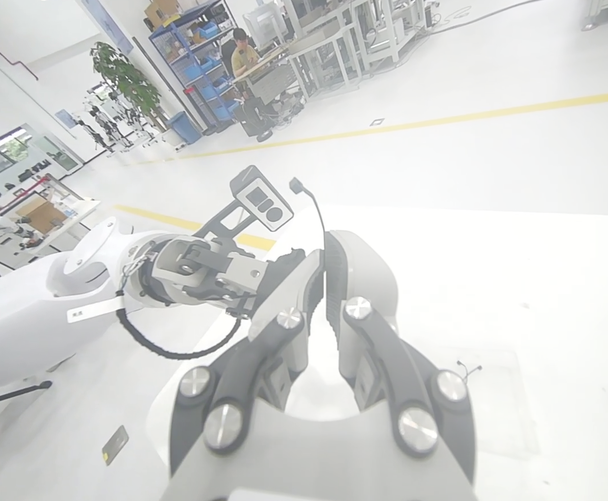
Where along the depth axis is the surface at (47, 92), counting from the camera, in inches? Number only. 203.0
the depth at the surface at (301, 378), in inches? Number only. 15.4
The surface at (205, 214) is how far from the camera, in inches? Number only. 106.6
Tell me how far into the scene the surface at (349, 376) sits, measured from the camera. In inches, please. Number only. 3.6
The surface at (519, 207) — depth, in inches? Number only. 45.8
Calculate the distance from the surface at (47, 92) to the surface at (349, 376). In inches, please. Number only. 299.9
